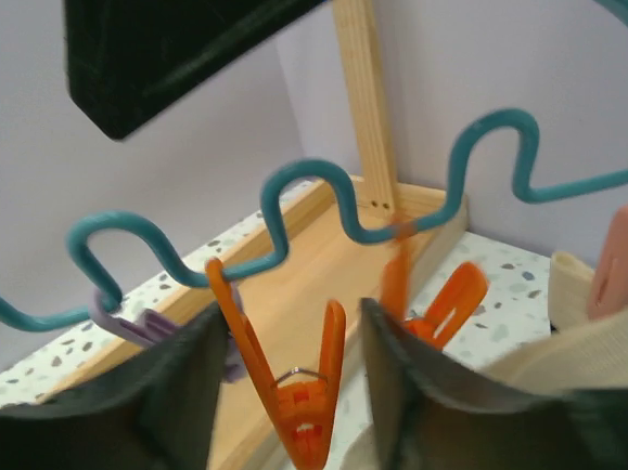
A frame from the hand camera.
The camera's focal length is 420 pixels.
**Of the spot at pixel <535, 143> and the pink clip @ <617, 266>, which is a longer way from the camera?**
The pink clip @ <617, 266>

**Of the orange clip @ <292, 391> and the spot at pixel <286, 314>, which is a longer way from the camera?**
The spot at pixel <286, 314>

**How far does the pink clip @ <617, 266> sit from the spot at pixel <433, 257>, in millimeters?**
About 375 mm

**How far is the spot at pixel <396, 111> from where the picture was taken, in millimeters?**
About 565 mm

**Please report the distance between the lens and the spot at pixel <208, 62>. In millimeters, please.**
About 74 mm

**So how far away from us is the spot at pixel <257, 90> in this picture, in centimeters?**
About 68.7 cm

